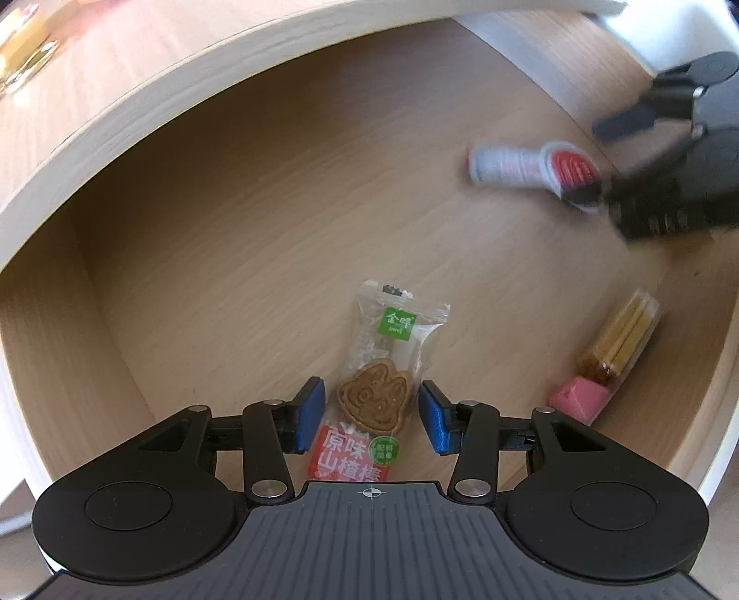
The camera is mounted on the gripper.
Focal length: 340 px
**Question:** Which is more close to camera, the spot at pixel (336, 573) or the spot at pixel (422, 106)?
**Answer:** The spot at pixel (336, 573).

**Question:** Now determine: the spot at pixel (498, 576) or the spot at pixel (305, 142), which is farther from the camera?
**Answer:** The spot at pixel (305, 142).

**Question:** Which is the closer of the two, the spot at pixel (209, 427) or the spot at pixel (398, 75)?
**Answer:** The spot at pixel (209, 427).

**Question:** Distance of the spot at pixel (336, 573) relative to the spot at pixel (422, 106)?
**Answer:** 25.9 centimeters.

